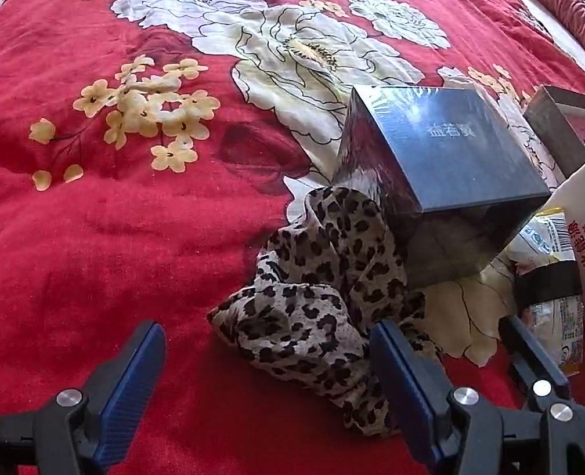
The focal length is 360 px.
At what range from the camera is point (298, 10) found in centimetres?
26.8

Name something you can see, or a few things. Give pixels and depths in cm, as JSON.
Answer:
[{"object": "leopard-print cloth", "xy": [321, 307], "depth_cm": 12.8}, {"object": "dark square box", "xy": [437, 173], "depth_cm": 12.3}, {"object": "red floral blanket", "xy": [41, 232], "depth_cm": 13.5}]

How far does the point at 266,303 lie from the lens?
12.0 centimetres

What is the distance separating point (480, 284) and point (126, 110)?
0.224 metres

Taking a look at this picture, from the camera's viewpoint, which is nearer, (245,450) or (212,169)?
(245,450)

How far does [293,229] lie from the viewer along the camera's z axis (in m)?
0.145

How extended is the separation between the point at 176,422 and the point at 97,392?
0.059 metres

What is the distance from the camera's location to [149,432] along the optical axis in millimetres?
117

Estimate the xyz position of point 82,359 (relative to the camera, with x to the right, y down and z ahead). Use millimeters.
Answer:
(-84, 50, 120)

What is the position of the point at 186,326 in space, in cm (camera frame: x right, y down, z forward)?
(-4.3, 3.6, 13.7)

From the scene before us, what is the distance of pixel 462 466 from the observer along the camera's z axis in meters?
0.054

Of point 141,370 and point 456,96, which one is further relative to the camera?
point 456,96

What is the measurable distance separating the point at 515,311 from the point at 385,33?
0.846 ft

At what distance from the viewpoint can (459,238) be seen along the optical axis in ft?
0.440

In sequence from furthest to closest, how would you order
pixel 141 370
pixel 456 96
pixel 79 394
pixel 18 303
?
1. pixel 456 96
2. pixel 18 303
3. pixel 141 370
4. pixel 79 394

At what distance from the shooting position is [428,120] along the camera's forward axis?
0.139 metres

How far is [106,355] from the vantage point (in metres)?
0.124

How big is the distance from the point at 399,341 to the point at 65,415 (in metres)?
0.093
